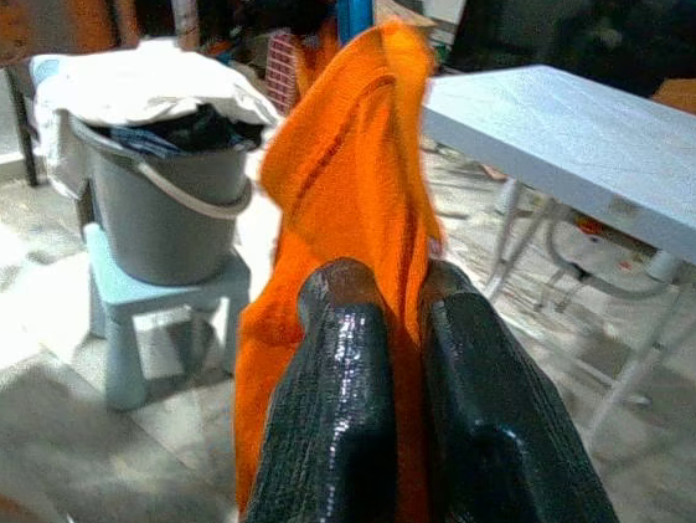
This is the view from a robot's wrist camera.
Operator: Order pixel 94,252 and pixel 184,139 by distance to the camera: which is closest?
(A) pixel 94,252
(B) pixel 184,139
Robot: B
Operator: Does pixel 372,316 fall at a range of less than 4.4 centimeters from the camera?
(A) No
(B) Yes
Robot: A
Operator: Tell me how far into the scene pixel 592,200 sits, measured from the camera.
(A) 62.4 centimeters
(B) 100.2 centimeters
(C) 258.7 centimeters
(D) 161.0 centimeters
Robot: A
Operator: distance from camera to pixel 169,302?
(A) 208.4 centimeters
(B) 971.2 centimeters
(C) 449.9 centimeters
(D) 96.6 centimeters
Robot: D
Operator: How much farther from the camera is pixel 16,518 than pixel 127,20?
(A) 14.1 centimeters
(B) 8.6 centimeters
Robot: A
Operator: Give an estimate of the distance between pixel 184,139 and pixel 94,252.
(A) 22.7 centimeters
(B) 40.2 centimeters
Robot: B
